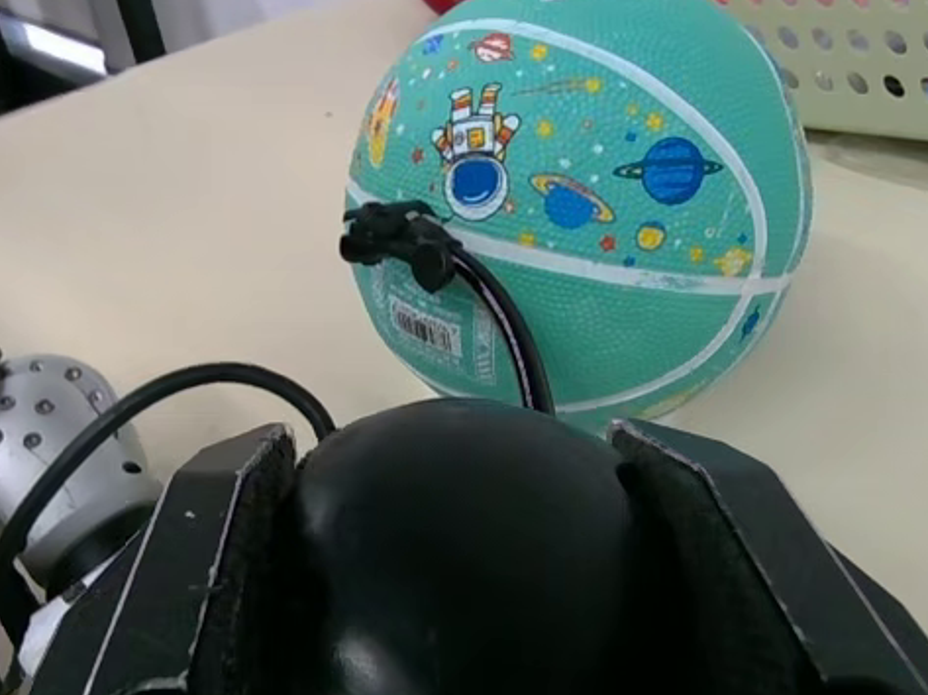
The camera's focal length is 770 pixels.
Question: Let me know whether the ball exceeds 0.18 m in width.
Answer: No.

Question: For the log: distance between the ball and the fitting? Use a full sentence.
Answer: A string stretched from the ball to the fitting would measure 0.056 m.

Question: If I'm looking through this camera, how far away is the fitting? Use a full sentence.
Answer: The estimated depth of the fitting from the camera is 0.209 m.

